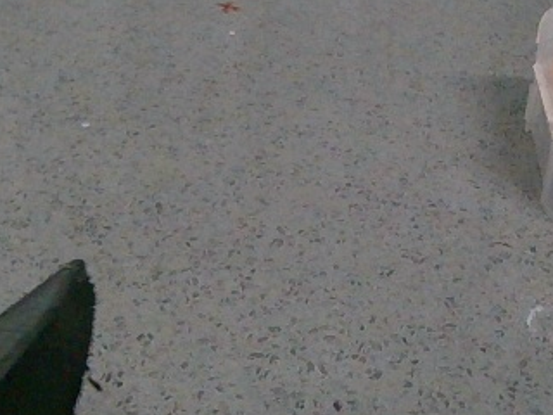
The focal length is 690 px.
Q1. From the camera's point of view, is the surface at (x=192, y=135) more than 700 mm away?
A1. Nope

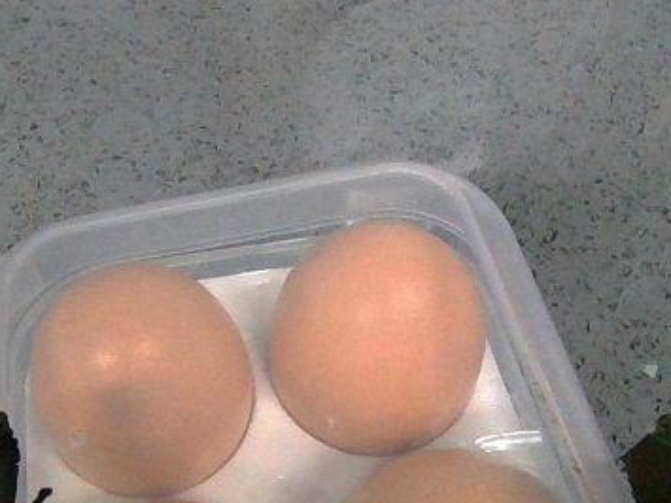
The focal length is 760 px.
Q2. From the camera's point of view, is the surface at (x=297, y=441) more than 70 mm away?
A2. Yep

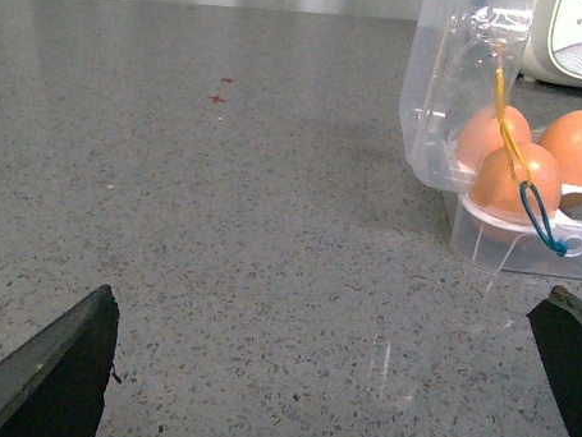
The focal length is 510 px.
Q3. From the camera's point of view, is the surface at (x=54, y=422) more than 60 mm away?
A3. Yep

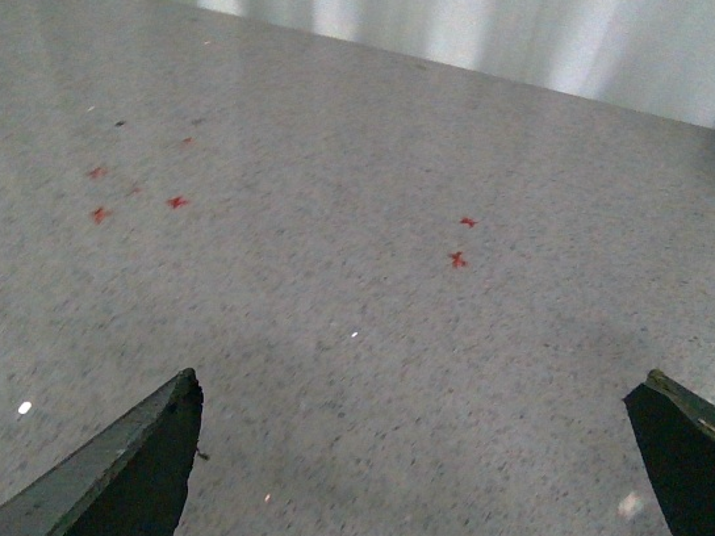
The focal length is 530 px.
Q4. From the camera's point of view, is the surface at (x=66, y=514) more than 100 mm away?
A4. Nope

